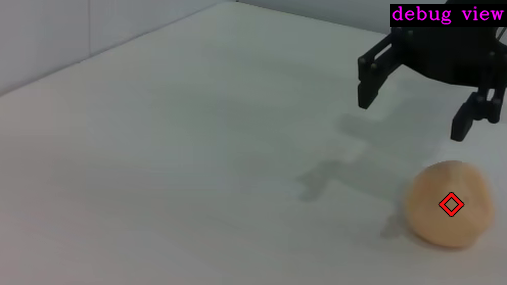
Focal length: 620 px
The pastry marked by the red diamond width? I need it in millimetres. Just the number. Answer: 62
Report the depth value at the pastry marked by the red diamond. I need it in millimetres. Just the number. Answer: 434
